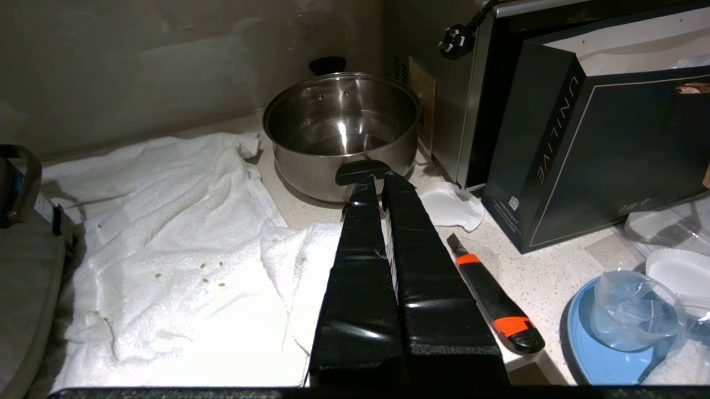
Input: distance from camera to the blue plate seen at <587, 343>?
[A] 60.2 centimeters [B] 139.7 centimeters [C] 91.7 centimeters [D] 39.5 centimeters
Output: D
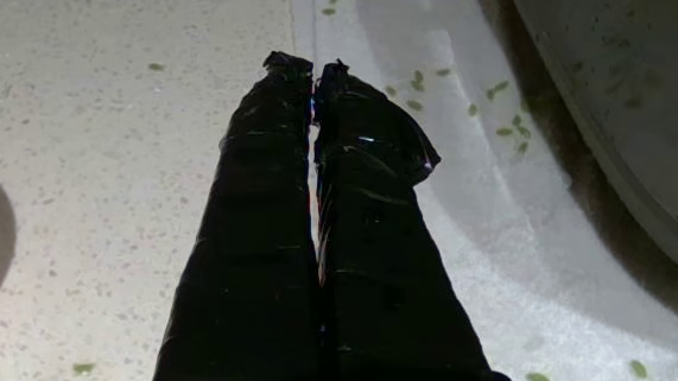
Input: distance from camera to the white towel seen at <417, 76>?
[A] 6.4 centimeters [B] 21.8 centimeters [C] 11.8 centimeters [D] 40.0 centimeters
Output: D
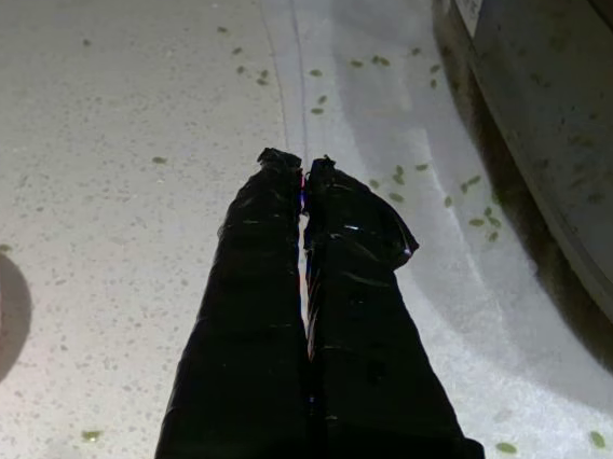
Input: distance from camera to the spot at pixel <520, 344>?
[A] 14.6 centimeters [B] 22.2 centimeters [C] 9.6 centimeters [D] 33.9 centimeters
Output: D
